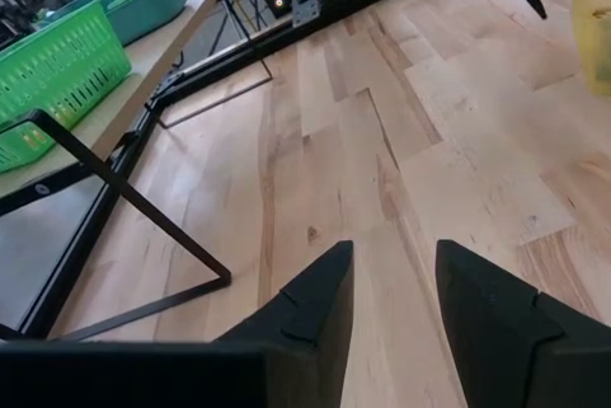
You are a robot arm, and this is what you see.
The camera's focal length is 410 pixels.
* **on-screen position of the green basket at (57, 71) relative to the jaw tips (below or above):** above
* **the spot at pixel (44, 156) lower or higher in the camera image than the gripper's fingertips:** higher
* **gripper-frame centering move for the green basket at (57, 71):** left 22 cm and up 3 cm
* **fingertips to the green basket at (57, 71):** 30 cm
